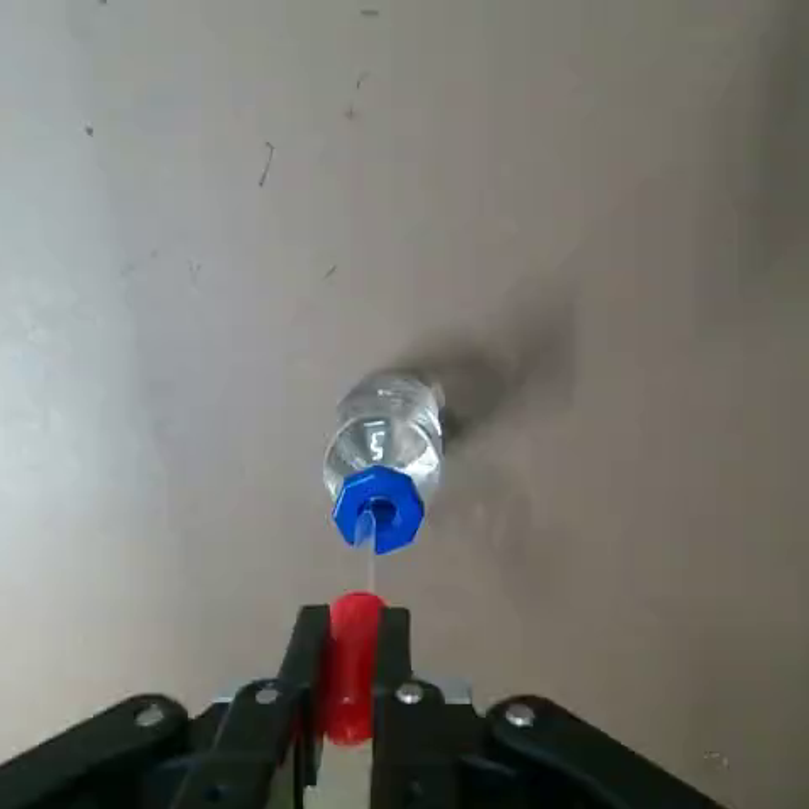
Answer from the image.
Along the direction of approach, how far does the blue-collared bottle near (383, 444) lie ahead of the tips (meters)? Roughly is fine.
0.14
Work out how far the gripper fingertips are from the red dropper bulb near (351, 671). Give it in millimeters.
24
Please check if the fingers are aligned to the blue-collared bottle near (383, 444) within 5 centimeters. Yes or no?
Yes
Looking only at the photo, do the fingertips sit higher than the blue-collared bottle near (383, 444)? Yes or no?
No
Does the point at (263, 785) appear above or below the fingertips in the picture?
Below
